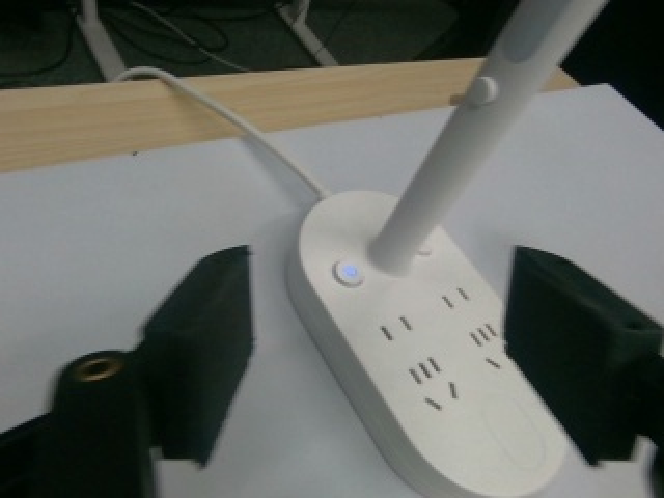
small button pixel:
(347, 272)
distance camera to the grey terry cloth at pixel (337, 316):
Not in view
pixel of the stem:
(451, 146)
the surface at (478, 28) distance from viewpoint:
1.299 m
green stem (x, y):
Can't see any green stem
